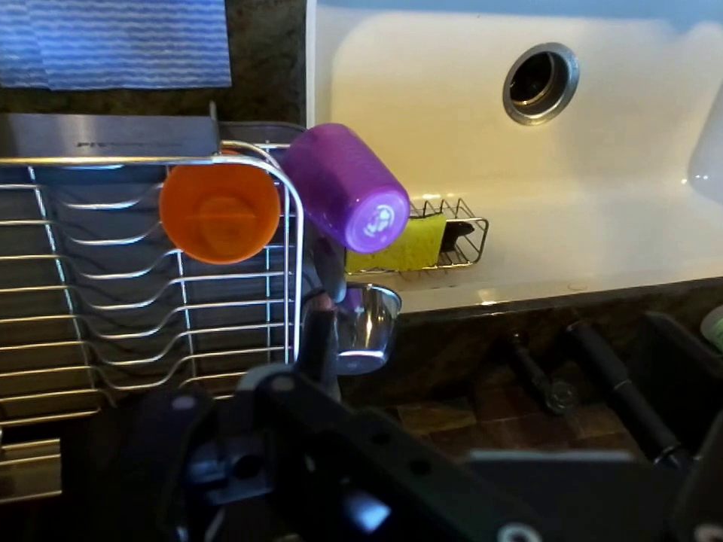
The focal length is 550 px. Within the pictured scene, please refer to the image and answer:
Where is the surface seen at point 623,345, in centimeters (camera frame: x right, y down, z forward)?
(37.0, 10.5, 77.0)

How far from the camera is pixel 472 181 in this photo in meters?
0.818

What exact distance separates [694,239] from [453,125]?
40.3 cm

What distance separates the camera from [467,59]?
70.7 cm

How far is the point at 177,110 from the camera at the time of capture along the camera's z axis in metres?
0.441

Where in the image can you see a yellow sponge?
(404, 245)

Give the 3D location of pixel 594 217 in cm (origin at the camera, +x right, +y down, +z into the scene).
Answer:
(35.5, -8.1, 83.1)

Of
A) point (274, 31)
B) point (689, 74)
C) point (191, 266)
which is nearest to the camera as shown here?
point (274, 31)

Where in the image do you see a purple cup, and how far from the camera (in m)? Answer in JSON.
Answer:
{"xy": [347, 189], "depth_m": 0.370}

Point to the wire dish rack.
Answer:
(80, 286)

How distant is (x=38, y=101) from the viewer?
416 mm

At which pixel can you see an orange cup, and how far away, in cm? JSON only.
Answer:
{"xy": [221, 214], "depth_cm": 39.3}

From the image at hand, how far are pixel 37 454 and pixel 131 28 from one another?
1.294 feet

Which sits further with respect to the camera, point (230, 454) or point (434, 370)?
point (434, 370)

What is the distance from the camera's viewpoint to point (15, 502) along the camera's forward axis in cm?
50.0

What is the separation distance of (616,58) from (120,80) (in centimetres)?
64.7

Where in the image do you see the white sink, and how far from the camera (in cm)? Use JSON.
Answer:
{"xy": [569, 165], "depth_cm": 84.5}

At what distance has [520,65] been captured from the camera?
758 mm

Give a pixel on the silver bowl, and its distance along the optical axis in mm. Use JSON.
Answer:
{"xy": [371, 325], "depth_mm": 446}

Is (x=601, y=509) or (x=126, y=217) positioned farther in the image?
(x=126, y=217)

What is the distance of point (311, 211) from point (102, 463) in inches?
10.70

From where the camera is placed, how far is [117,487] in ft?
0.285

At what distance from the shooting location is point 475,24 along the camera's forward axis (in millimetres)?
682
